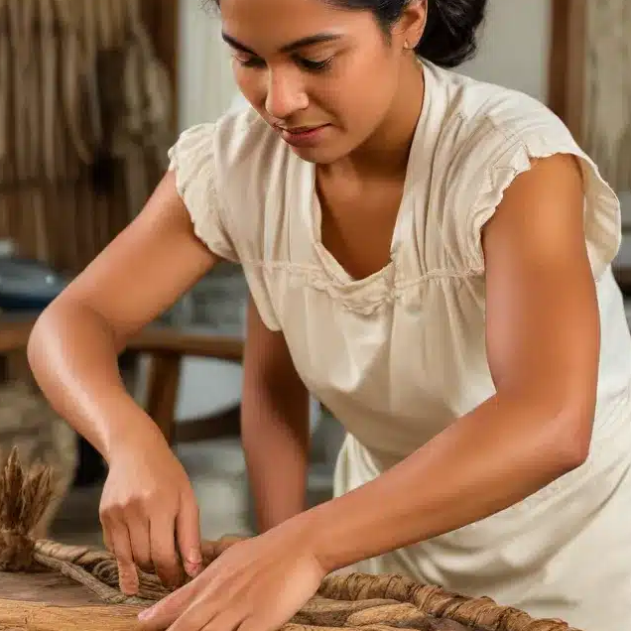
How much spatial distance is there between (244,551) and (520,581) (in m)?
0.60

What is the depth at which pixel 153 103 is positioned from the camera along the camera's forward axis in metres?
5.24

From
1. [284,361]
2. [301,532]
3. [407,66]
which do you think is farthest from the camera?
[284,361]

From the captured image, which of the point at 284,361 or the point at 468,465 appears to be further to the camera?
the point at 284,361

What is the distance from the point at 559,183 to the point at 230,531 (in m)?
3.42

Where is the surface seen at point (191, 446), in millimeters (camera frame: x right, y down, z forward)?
(-494, 525, 5974)

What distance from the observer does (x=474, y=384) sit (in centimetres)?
162

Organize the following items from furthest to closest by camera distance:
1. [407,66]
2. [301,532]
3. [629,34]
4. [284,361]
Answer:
[629,34], [284,361], [407,66], [301,532]

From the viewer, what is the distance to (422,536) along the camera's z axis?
1.28 meters

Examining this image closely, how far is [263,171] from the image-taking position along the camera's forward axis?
171cm

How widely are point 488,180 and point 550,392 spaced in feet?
0.82

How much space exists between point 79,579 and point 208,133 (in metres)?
0.56

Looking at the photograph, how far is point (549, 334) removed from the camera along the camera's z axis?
1.33 m

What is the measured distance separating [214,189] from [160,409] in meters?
3.18

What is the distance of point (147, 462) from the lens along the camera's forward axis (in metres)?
1.45

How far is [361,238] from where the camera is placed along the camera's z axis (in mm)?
1673

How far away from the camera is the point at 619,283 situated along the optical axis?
520 centimetres

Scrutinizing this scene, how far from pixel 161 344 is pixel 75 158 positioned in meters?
1.08

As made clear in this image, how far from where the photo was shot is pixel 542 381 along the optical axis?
1306mm

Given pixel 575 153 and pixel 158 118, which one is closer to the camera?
pixel 575 153

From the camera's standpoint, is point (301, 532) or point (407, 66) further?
point (407, 66)

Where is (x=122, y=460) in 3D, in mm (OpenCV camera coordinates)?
(-188, 142, 1457)

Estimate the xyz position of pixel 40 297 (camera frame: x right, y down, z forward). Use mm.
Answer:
(-851, -57, 4608)
